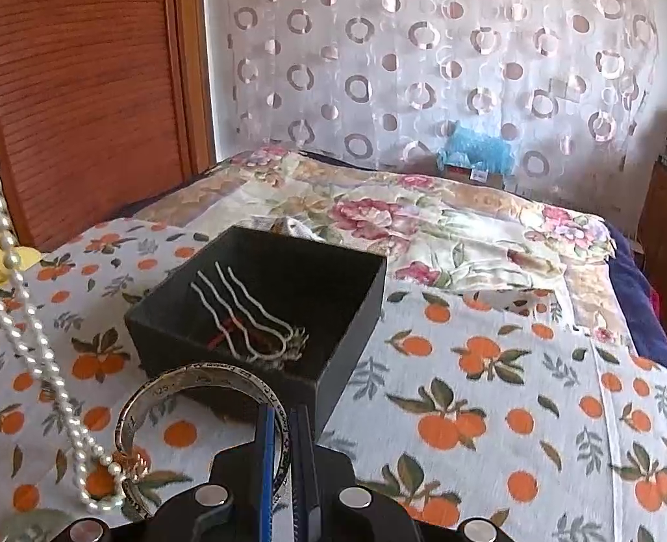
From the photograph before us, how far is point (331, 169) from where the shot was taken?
1.438 m

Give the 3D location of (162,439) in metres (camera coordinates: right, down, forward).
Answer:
(-0.101, 0.099, 0.207)

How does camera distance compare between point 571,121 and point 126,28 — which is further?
point 571,121

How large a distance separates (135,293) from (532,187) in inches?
78.60

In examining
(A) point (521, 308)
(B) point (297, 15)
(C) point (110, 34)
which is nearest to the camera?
(A) point (521, 308)

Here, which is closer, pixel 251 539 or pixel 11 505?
pixel 251 539

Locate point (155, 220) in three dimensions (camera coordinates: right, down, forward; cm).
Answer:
(-45.1, -13.9, 95.3)

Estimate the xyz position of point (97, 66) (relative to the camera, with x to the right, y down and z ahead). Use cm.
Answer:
(-62.3, -59.6, 86.4)

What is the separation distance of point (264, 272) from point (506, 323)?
202mm

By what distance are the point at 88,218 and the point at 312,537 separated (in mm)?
1151

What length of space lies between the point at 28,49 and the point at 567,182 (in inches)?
86.67

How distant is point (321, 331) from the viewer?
11.20 inches

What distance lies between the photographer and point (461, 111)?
185.4 cm

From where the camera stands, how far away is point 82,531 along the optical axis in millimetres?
53

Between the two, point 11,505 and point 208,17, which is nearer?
point 11,505

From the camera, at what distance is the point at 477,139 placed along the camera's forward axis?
6.111 feet

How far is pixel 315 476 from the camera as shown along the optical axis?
0.270ft

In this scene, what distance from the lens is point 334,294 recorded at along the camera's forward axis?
0.973 ft

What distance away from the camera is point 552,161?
5.767 ft

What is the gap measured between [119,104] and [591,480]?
4.211 ft

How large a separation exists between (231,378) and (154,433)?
0.404ft

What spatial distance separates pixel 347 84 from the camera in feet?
6.373

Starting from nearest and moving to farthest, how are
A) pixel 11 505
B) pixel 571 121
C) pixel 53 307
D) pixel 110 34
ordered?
pixel 11 505 < pixel 53 307 < pixel 110 34 < pixel 571 121
